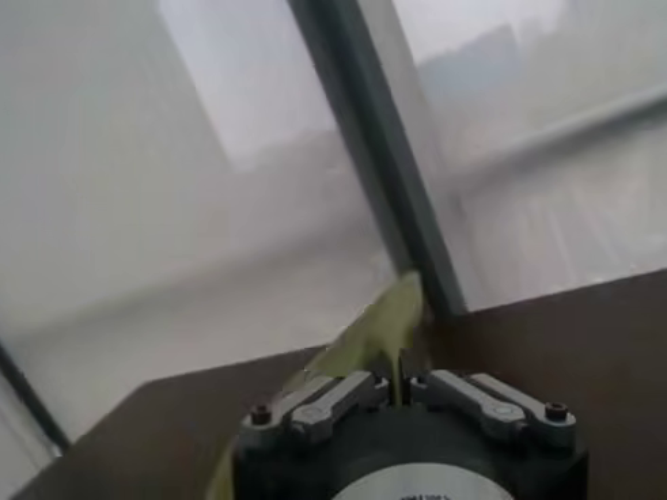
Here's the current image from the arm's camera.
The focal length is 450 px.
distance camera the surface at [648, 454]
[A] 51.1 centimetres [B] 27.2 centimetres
[B]
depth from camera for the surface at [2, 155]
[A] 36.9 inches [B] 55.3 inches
[A]
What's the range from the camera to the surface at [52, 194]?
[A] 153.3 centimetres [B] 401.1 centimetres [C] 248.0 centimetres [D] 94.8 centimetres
[D]
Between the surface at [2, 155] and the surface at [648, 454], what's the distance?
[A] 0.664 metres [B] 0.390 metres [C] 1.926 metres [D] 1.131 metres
[D]
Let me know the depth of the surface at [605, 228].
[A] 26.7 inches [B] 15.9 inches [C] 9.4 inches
[A]
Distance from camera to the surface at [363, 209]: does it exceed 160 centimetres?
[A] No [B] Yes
[A]
